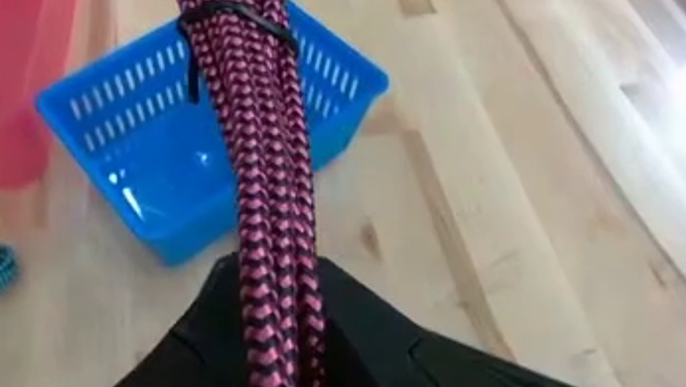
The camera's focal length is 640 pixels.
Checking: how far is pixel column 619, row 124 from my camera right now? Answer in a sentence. Relative to the camera, pixel column 619, row 124 sits at a depth of 41.3 centimeters.
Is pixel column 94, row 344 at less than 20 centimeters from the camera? nope
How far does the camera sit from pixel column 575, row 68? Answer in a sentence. The camera is separated from pixel column 575, row 68 by 43.7 centimeters.
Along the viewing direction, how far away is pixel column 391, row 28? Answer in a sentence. The distance between the lens and pixel column 391, row 28 is 44.6 centimeters.
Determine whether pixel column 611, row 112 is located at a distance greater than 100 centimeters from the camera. nope
